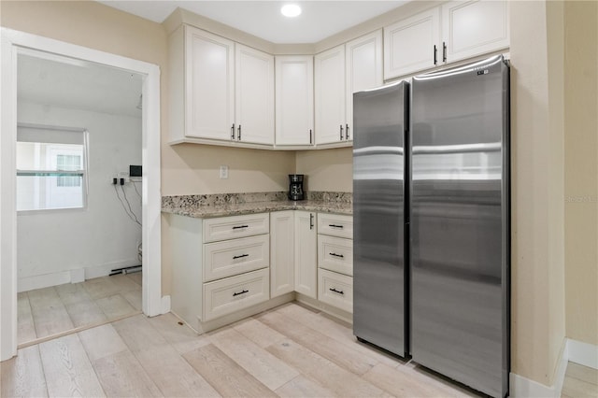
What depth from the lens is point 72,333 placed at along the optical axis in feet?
7.64

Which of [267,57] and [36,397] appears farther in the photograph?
[267,57]

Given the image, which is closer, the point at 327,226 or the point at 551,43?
the point at 551,43

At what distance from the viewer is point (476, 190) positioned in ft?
5.15

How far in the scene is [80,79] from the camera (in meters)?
3.00

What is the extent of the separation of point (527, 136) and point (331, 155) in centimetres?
189

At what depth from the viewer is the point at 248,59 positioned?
284cm

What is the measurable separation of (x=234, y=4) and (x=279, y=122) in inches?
41.3

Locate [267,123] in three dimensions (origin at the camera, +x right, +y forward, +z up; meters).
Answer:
(-0.30, 3.01, 0.72)

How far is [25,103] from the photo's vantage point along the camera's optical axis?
349 cm

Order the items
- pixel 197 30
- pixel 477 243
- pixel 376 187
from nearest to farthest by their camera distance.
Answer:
pixel 477 243 < pixel 376 187 < pixel 197 30

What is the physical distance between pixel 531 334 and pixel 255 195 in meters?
2.44

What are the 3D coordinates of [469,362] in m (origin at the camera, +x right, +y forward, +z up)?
(0.88, 1.62, -0.84)

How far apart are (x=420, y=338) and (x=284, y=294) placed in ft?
4.35

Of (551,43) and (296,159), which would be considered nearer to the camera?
(551,43)

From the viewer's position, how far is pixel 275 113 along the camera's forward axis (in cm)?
307

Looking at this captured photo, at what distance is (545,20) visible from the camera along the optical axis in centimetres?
149

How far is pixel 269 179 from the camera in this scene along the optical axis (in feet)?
11.1

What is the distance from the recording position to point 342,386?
172cm

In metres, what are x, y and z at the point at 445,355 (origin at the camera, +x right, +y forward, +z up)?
(0.79, 1.71, -0.85)

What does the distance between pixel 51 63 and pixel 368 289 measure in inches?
126

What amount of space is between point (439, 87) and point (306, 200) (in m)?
1.97

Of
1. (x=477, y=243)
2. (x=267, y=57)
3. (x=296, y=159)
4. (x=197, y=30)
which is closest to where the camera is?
(x=477, y=243)
